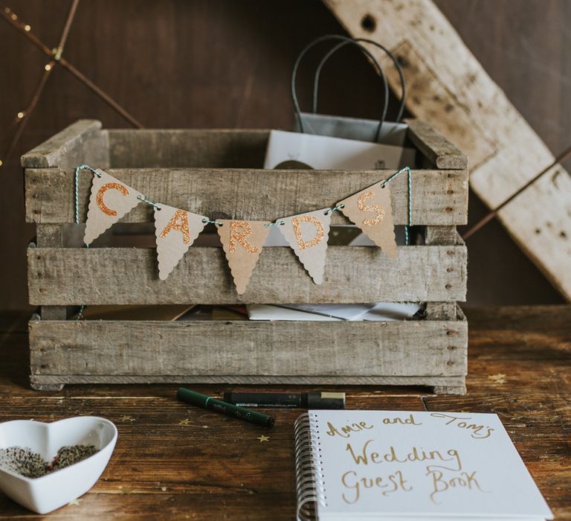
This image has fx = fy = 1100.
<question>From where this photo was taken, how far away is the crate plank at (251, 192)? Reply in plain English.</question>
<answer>Approximately 1.22 metres.</answer>
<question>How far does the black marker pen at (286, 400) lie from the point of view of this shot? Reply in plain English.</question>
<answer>Estimated at 1.22 metres.</answer>
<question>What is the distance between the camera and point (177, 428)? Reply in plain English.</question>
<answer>Roughly 1.18 metres.</answer>
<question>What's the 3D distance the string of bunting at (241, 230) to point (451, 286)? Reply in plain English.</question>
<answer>My estimate is 0.24 metres.</answer>
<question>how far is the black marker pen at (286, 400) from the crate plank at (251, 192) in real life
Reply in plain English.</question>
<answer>Looks like 0.23 metres.</answer>
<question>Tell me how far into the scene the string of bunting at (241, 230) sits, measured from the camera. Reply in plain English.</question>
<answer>The camera is 1.21 metres from the string of bunting at (241, 230).</answer>
